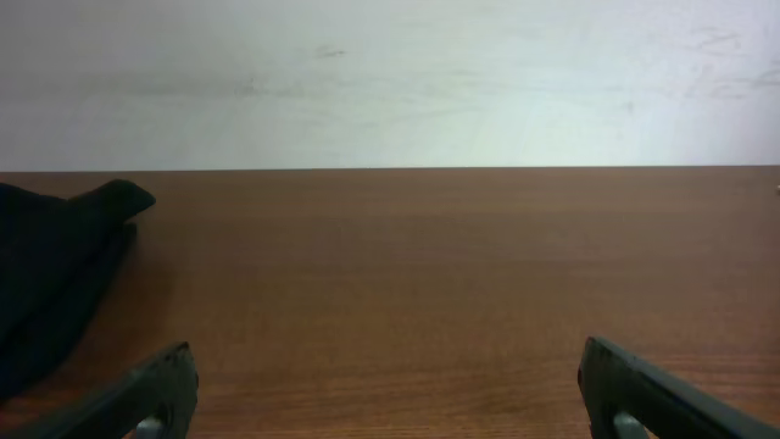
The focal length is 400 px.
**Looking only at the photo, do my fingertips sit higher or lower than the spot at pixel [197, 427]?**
higher

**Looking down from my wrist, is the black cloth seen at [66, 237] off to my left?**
yes

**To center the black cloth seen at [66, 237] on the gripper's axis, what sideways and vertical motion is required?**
0.289 meters left, 0.094 meters down

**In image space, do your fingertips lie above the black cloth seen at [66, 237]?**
no

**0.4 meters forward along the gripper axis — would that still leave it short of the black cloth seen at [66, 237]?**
no

